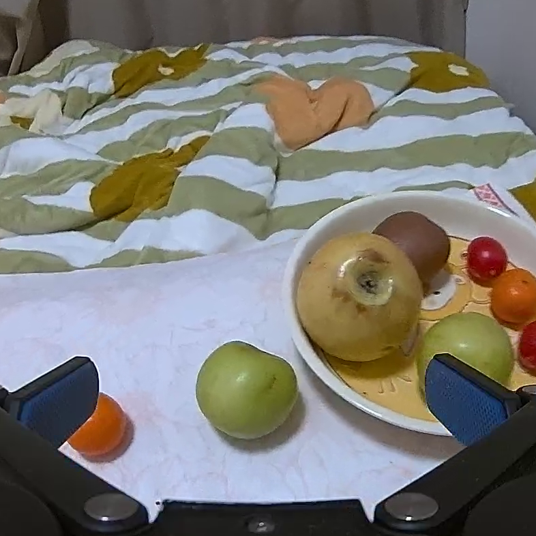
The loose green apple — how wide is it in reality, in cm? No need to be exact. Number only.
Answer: 5
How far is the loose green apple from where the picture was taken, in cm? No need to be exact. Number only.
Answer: 25
